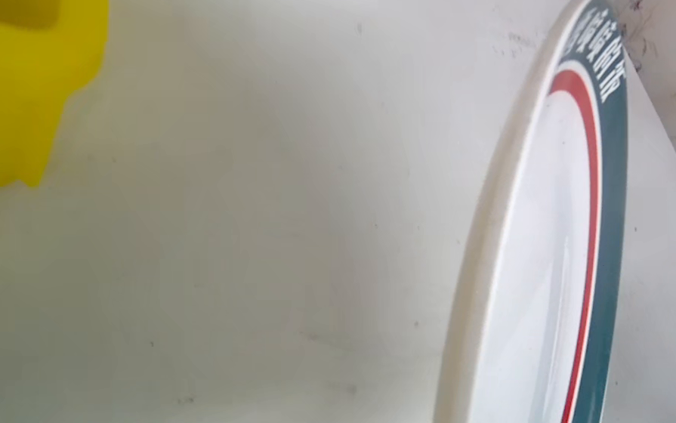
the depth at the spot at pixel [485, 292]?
Roughly 7.2 centimetres.

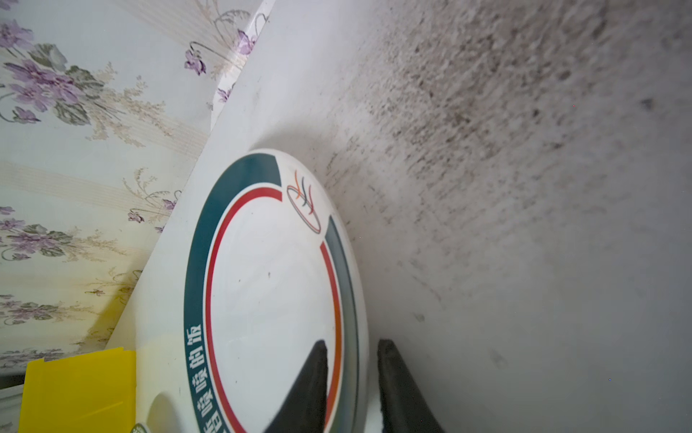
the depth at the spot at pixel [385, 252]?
Roughly 10.2 centimetres.

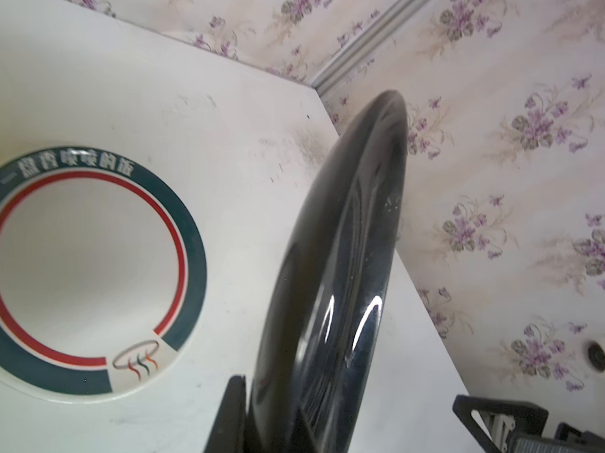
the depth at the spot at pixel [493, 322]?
Roughly 71.3 centimetres.

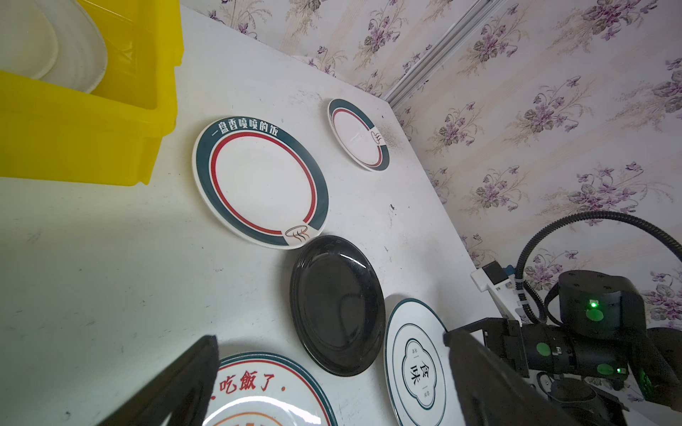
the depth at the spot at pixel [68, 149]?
Roughly 16.1 centimetres.

